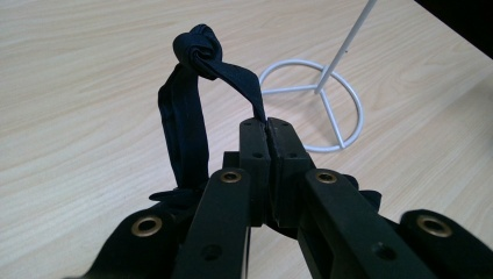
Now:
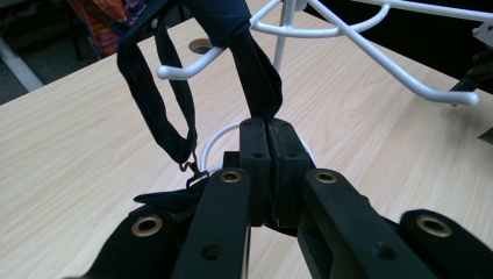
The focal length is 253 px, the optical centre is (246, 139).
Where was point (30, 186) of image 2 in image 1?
[103, 61]
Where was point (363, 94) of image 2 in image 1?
[423, 71]
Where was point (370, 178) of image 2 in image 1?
[410, 144]
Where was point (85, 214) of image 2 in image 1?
[147, 97]
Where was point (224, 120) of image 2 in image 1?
[284, 55]
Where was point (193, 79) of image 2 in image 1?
[262, 11]
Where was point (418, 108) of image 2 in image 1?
[474, 99]
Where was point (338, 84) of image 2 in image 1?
[401, 54]
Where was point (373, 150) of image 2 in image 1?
[420, 122]
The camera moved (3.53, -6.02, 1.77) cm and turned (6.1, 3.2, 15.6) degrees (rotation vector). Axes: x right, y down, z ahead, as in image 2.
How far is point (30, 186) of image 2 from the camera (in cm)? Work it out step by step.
In image 1: (103, 61)
Lens distortion: small
Without the rotation = (103, 61) rotated by (-6.1, -3.2, -15.6) degrees = (74, 131)
Shift in y = 131 - 186 = -55 px
Pixels from centre = 131 - 139 = -8 px
Depth = (focal length * move down - pixels from centre * move ahead) / shift = (253 * (-6.02) - (-8) * 1.77) / (-55) = (-1523.06 - (-14.16)) / (-55) = -1508.9 / (-55) = 27.4 cm
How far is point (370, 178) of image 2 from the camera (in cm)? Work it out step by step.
In image 1: (410, 144)
Lens distortion: small
Without the rotation = (410, 144) rotated by (-6.1, -3.2, -15.6) degrees = (390, 129)
Shift in y = 129 - 178 = -49 px
Pixels from centre = 129 - 139 = -10 px
Depth = (focal length * move down - pixels from centre * move ahead) / shift = (253 * (-6.02) - (-10) * 1.77) / (-49) = (-1523.06 - (-17.7)) / (-49) = -1505.36 / (-49) = 30.7 cm
